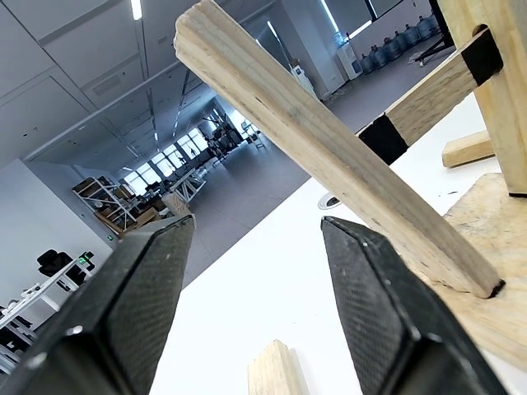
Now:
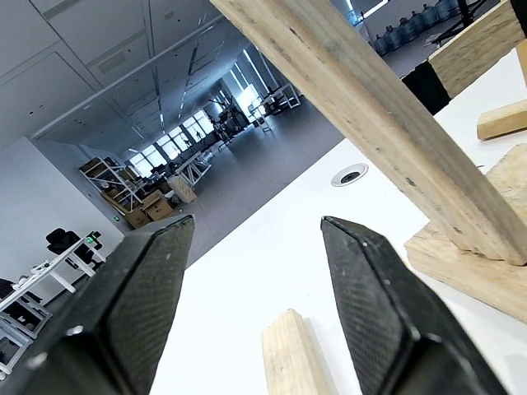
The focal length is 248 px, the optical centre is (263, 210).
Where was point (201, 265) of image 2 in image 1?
[194, 287]
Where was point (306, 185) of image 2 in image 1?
[295, 207]
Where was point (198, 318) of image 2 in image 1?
[188, 348]
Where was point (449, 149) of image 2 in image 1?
[406, 195]
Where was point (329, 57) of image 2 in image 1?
[292, 121]
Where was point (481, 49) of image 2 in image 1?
[435, 100]
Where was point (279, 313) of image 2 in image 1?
[267, 343]
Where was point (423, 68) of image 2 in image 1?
[381, 122]
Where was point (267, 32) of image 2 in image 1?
[236, 97]
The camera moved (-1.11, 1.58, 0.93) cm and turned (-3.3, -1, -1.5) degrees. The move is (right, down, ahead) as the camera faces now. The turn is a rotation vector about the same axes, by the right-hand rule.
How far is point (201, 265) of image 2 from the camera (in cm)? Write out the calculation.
In image 1: (194, 287)
Lens distortion: small
Corrected for the turn = (194, 287) rotated by (3.3, 1, 1.5) degrees = (198, 270)
Disparity in y = 270 − 265 = 5 px, too small to triangulate
Estimated depth ≈ 43.8 cm
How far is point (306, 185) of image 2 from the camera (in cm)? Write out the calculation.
In image 1: (295, 207)
Lens distortion: small
Corrected for the turn = (295, 207) rotated by (3.3, 1, 1.5) degrees = (300, 194)
Disparity in y = 194 − 185 = 9 px, too small to triangulate
Estimated depth ≈ 45.2 cm
